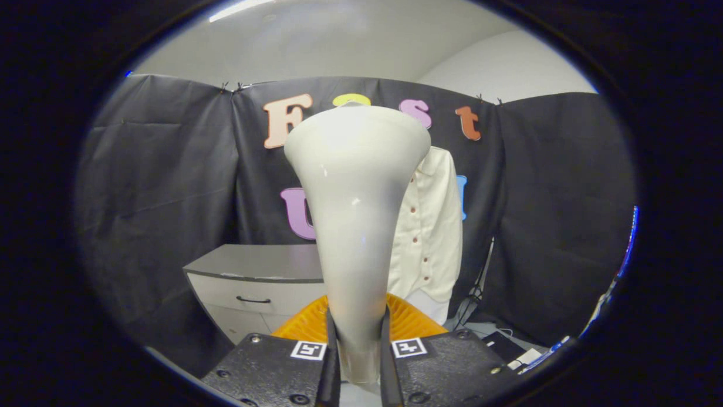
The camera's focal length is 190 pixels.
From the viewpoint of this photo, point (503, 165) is 38.1 inches away.
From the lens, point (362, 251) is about 3.5 inches away.
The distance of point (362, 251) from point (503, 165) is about 51.5 inches.
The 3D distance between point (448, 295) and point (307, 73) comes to 57.6 inches.
